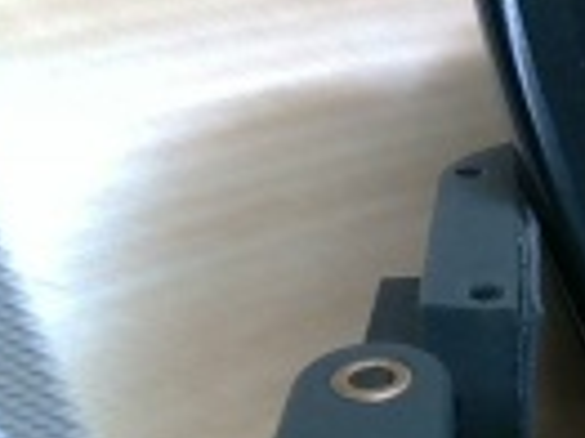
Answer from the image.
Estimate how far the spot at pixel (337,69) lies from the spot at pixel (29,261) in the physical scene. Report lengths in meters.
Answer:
0.078 meters
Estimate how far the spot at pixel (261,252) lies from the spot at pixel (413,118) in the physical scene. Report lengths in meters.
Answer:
0.052 meters
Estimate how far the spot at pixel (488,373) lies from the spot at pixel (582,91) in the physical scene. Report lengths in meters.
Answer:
0.065 meters
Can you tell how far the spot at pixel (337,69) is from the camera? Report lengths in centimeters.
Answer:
21.7 centimeters
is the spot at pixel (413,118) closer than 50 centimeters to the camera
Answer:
Yep
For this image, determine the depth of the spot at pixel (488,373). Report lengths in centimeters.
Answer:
7.5 centimeters
